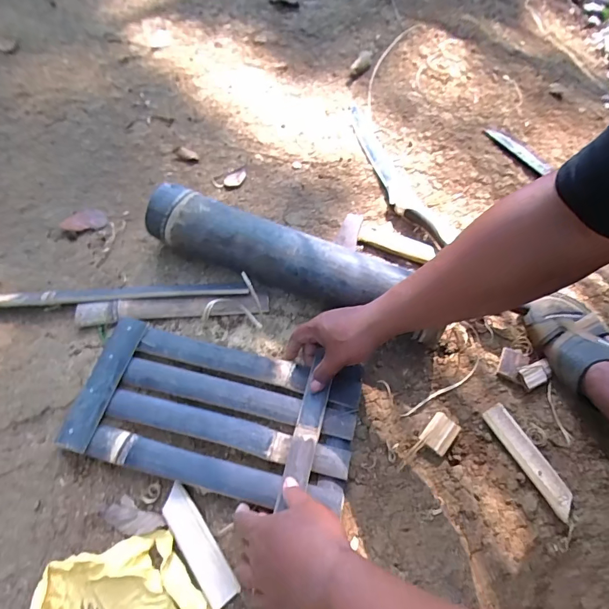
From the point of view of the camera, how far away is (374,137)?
88.0 cm

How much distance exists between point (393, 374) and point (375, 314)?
0.157 meters

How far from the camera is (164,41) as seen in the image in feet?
3.611

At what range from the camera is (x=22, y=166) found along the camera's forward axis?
0.773 m

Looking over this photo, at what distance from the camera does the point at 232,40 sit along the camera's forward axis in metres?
1.106

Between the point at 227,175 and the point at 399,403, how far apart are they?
533mm

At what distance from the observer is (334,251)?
583mm

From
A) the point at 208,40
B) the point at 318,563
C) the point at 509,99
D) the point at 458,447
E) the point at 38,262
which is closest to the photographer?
the point at 318,563

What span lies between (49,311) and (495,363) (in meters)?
0.664

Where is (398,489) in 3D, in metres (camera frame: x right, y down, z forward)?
(0.117, 0.230, 0.503)

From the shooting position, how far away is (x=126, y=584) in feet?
1.385

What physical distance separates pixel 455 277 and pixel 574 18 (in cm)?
163.1

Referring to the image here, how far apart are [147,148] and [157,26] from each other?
560mm

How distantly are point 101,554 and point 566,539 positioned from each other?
53.2 centimetres

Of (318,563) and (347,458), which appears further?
(347,458)

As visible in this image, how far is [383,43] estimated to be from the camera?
43.45 inches

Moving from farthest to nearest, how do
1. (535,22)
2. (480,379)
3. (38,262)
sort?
(535,22) → (38,262) → (480,379)

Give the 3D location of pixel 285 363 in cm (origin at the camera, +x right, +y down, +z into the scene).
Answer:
(-2.5, 8.1, 55.4)

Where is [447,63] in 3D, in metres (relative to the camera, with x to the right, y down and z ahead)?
(0.373, -0.629, 1.052)

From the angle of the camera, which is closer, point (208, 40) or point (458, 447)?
point (458, 447)

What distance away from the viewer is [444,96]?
981 millimetres

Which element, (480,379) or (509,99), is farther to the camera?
(509,99)

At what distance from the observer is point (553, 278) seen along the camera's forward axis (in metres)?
0.371
